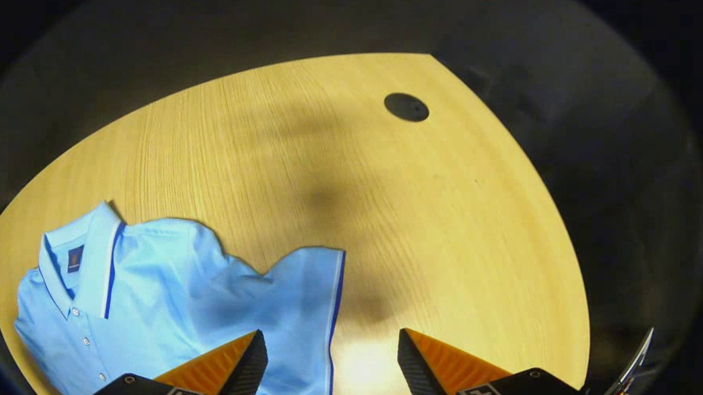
What distance is the surface at (253, 206) from the camera at? (in centimeters) Tell me briefly.
=> The camera is separated from the surface at (253, 206) by 19.4 cm.
What distance is the surface at (427, 220) from the camera at? (in centimeters) Tell me briefly.
=> The camera is separated from the surface at (427, 220) by 20.8 cm.
What distance is the surface at (181, 85) from the camera at? (in centimeters) Tell me briefly.
=> The camera is separated from the surface at (181, 85) by 25.4 cm.
What distance is the surface at (310, 282) from the camera at? (in centimeters) Tell me briefly.
=> The camera is separated from the surface at (310, 282) by 17.1 cm.
What distance is the surface at (215, 234) from the camera at? (in centimeters) Tell me briefly.
=> The camera is separated from the surface at (215, 234) by 17.9 cm.
